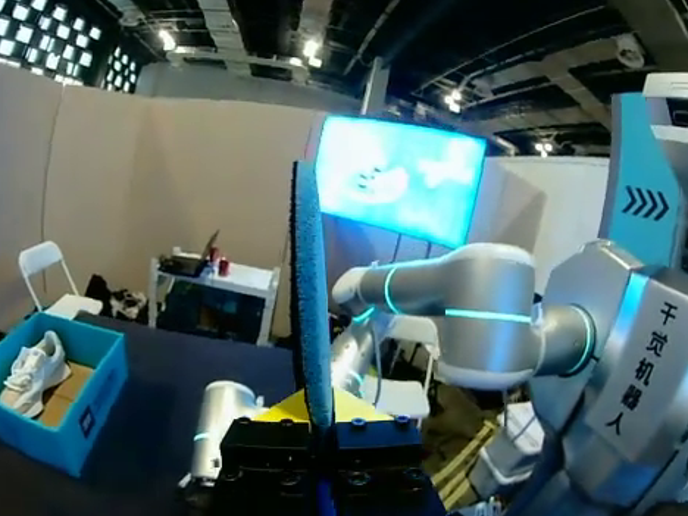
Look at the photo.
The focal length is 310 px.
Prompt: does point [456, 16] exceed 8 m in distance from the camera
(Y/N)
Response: N

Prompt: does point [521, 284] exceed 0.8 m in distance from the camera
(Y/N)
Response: N

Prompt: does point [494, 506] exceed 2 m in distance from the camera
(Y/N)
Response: N

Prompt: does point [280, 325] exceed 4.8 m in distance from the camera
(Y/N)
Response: N

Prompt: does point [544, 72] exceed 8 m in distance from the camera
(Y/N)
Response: N

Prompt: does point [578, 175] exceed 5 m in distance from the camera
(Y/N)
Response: N

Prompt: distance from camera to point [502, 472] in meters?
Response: 1.2

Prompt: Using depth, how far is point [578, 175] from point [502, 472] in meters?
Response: 2.6

